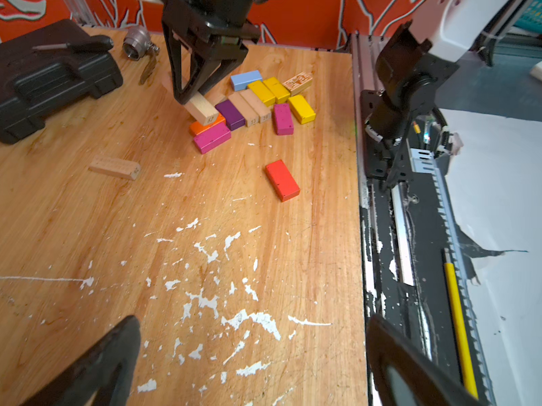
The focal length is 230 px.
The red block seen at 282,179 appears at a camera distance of thirty-five centimetres.
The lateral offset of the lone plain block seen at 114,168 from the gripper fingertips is twenty-two centimetres to the left.
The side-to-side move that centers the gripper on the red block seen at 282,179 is five centimetres to the right.
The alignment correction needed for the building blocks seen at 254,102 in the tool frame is zero centimetres to the right and four centimetres up.
